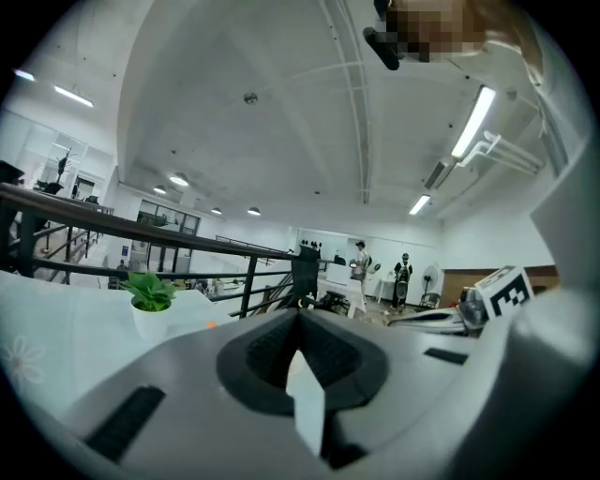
[request] How much extra depth does the spot at [385, 240] have over the spot at [377, 316]? Reply in plain English.
[reply] By about 1.8m.
[request] How much extra depth does the spot at [382, 286] have over the spot at [409, 143]? Reply in plain English.
[reply] By about 2.1m.
[request] How much extra depth does the spot at [375, 235] have over the spot at [370, 302]? Reply in plain English.
[reply] By about 0.8m.
